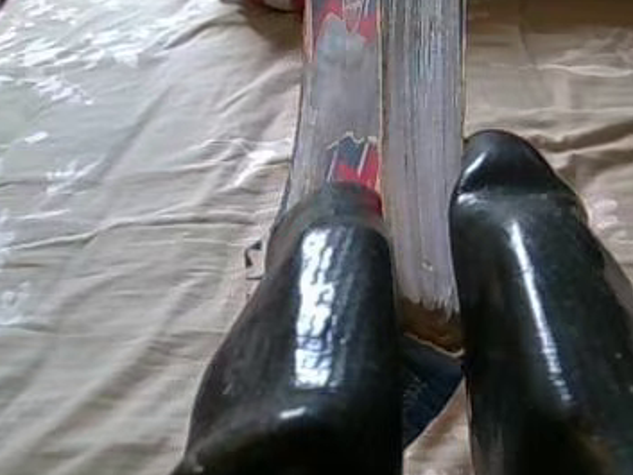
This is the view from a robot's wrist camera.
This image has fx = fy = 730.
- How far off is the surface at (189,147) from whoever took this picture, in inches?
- 29.3 inches
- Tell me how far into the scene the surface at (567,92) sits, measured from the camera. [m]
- 0.694 metres
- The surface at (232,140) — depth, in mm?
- 740 millimetres
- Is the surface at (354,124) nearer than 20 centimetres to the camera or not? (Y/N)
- Y
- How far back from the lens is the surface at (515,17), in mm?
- 801 millimetres
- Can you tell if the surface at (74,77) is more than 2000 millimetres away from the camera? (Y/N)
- N
